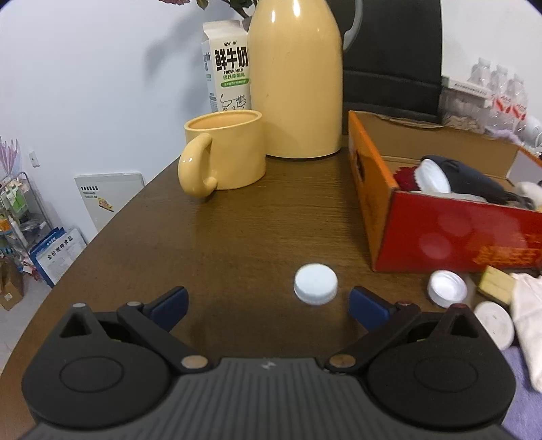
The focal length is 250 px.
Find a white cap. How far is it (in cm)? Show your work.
Position in the image: (316, 284)
Endpoints: (293, 284), (337, 284)
Size in the image = 337 - 293 = 44 px
Physical size: about 2.9 cm
Distance = focal length * physical size / size in the image = 250 * 2.9 / 44 = 16.5 cm
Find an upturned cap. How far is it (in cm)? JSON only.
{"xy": [446, 288], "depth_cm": 13.9}
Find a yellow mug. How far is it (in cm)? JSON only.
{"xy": [227, 151], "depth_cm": 26.0}
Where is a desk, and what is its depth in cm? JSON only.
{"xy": [237, 230], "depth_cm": 23.0}
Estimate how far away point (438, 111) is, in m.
0.372
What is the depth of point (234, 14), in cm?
42.8
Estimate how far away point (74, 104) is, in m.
0.629
